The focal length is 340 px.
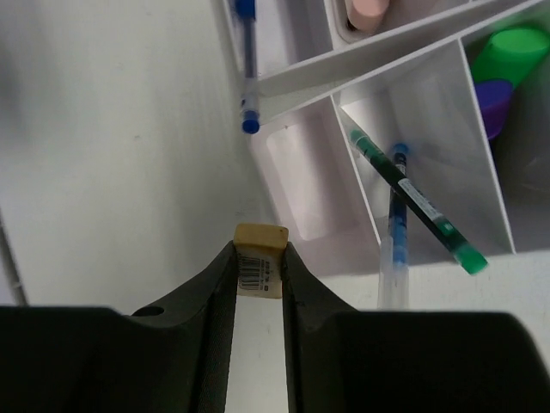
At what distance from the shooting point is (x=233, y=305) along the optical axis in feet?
0.429

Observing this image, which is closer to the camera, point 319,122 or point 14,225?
point 319,122

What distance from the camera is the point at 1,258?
0.287 meters

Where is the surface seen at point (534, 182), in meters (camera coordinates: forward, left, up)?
(0.178, -0.139, 0.015)

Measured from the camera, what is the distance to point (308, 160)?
0.252 m

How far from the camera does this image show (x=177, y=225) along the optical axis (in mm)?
272

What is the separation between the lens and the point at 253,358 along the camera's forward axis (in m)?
0.291

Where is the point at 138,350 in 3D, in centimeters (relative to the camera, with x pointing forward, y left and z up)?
(4.7, 1.9, -2.0)

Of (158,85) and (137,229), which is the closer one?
(158,85)

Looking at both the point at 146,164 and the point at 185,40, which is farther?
the point at 146,164

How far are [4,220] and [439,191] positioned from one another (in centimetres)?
33.6

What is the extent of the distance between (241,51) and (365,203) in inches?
4.07

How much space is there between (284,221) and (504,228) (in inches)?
5.80

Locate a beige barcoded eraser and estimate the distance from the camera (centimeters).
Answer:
[261,237], 14.0 centimeters

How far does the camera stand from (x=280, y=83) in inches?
7.82

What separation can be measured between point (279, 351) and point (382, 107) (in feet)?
0.699

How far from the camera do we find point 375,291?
272 millimetres

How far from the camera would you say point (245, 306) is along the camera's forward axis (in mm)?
282

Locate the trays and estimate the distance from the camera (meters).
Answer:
[345, 58], 0.160 meters
